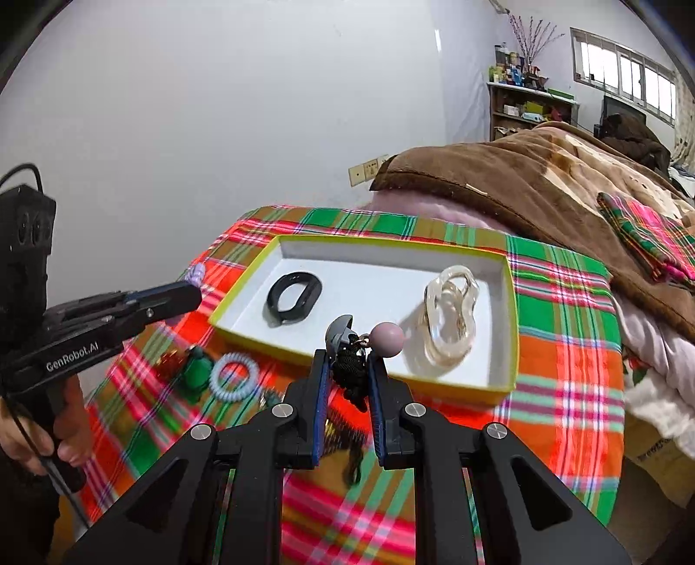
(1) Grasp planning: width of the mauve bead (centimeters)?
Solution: about 1.7 cm
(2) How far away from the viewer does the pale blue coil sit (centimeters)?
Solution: about 23.6 cm
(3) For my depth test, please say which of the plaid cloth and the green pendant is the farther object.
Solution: the green pendant
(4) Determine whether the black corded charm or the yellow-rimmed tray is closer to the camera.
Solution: the black corded charm
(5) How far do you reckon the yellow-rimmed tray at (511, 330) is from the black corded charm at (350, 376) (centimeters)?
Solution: about 15.8 cm
